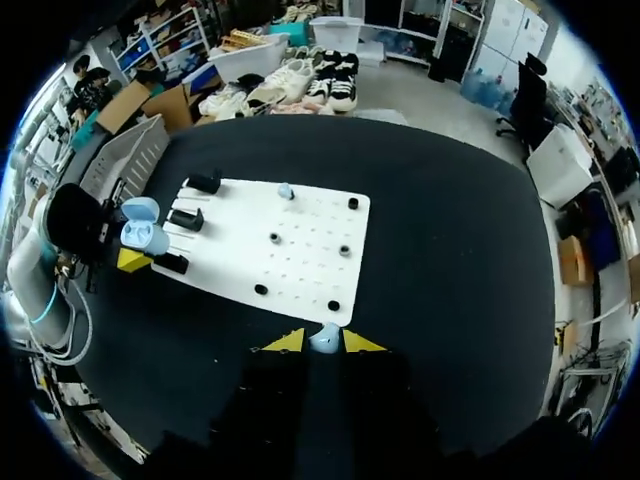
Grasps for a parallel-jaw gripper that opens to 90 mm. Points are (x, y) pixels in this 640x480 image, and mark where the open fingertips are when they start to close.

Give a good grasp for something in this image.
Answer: [[183, 243], [198, 205]]

